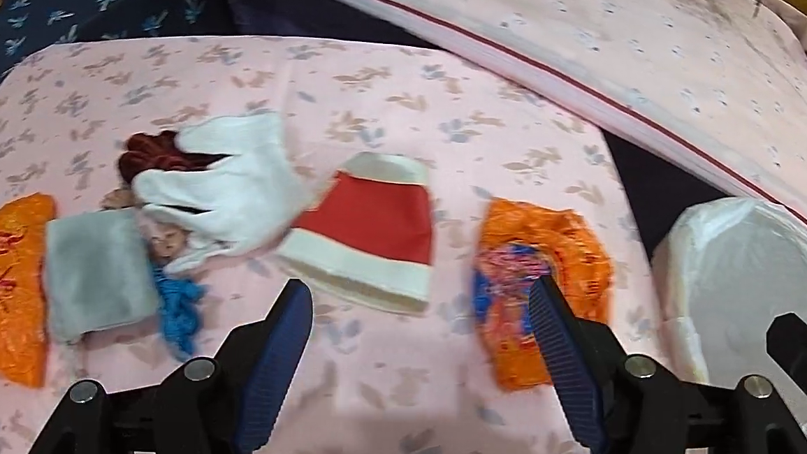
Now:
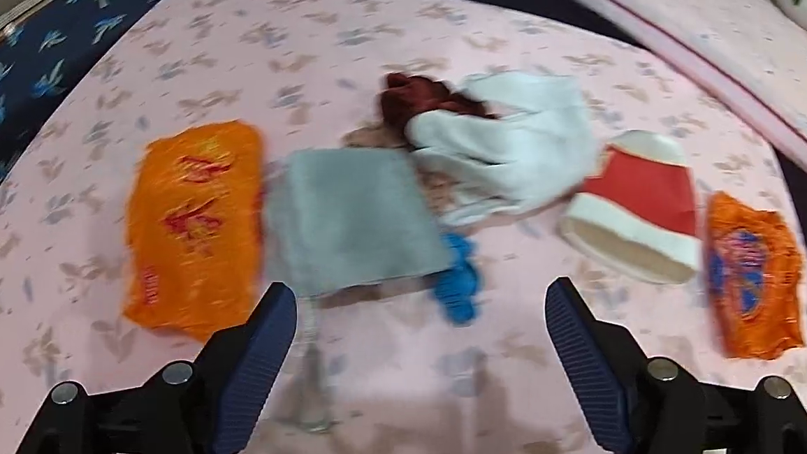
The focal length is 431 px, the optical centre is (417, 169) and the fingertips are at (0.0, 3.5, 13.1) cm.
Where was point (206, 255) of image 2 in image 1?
[6, 312]
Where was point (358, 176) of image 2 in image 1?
[93, 236]
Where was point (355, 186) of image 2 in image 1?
[90, 246]
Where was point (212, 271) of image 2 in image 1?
[10, 325]
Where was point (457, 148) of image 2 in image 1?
[173, 201]
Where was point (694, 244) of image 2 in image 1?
[427, 269]
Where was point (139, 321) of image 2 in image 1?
out of view
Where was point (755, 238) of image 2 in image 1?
[534, 249]
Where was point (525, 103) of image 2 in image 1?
[229, 147]
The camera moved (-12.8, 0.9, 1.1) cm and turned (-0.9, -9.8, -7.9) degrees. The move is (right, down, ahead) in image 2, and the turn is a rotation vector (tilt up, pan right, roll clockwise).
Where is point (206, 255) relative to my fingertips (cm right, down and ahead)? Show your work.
Same point in image 1: (6, 312)
Lens distortion: too large to triangulate
Depth by eye ≈ 19.1 cm
Right of the camera ≈ -10.4 cm
Down from the camera ≈ 4.2 cm
From the fingertips = (right, down, depth) - fingertips = (-10.4, 4.2, 19.1) - (0.0, 3.5, 13.1) = (-10.4, 0.7, 6.0) cm
Would the fingertips close on that exact spot? no
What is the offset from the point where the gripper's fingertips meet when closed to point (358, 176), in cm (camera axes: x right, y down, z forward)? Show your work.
Same point in image 1: (93, 236)
Lens distortion: too large to triangulate
Depth by eye ≈ 21.8 cm
Right of the camera = (x - centre x) × depth / focal length = (358 - 417) × 21.8 / 431 = -3.0 cm
Down from the camera = (y - centre y) × depth / focal length = (176 - 169) × 21.8 / 431 = 0.4 cm
From the fingertips = (right, down, depth) - fingertips = (-3.0, 0.4, 21.8) - (0.0, 3.5, 13.1) = (-3.0, -3.1, 8.7) cm
Would the fingertips close on that exact spot? no
